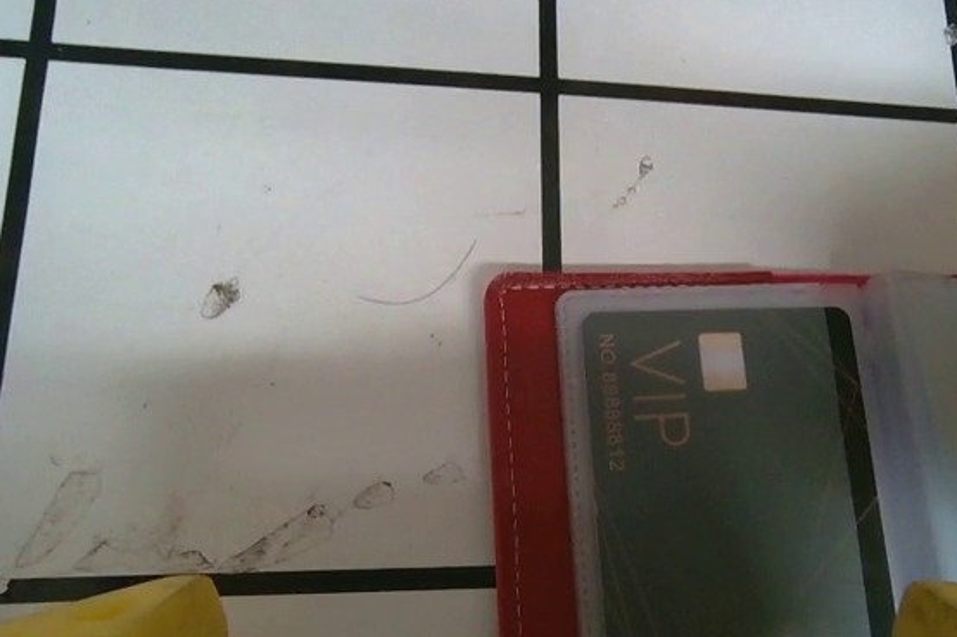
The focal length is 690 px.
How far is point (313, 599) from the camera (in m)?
0.119
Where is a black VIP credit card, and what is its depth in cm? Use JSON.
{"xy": [750, 603], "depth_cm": 11.9}
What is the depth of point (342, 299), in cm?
13.0
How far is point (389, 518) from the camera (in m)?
0.123
